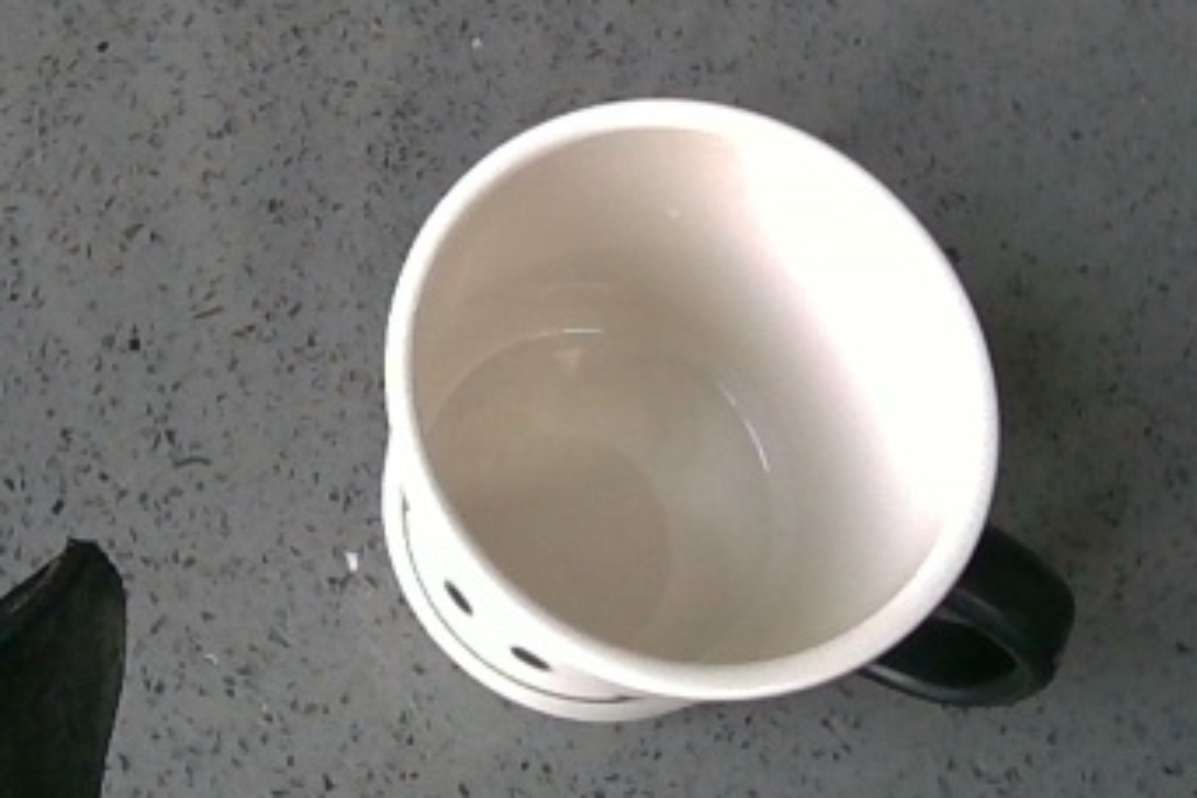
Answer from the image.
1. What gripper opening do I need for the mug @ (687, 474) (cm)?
8.8 cm.
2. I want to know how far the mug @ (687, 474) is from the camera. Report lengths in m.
0.283 m.
